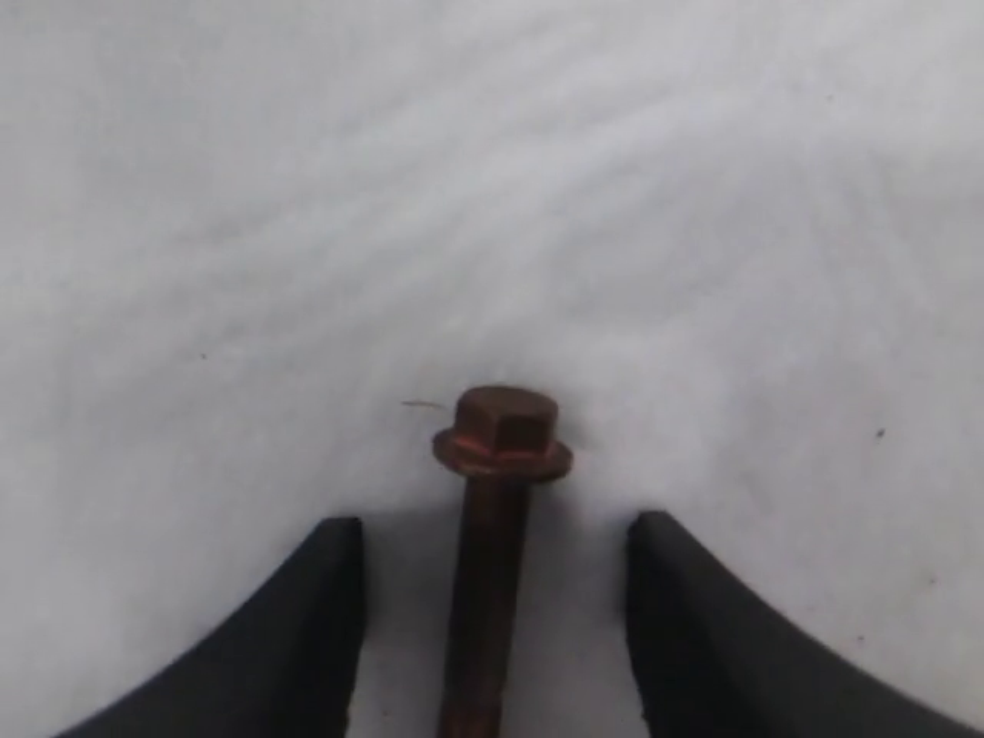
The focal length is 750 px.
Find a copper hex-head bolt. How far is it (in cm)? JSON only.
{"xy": [500, 445], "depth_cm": 10.1}
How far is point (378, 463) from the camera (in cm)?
11.2
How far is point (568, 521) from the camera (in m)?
0.116
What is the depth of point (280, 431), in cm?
11.0
